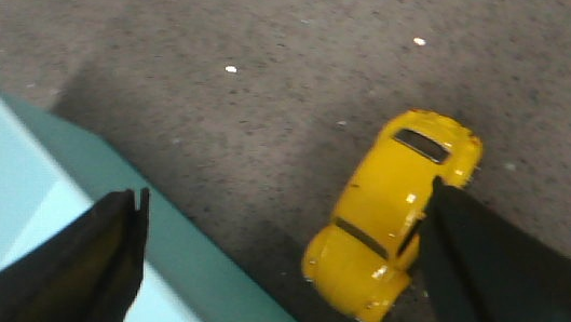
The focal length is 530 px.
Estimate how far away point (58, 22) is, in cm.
43.4
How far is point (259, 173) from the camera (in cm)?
31.1
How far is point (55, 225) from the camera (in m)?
0.361
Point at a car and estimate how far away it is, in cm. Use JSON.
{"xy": [357, 260], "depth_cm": 23.1}
